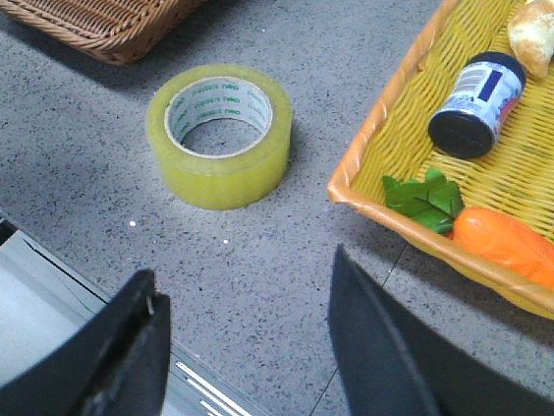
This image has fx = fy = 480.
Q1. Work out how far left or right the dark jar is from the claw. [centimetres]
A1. Right by 16 cm.

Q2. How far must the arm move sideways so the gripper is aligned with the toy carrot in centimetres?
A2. Right by 16 cm.

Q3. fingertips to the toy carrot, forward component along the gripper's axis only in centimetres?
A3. Approximately 16 cm.

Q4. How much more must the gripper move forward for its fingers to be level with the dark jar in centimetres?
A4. Approximately 24 cm.

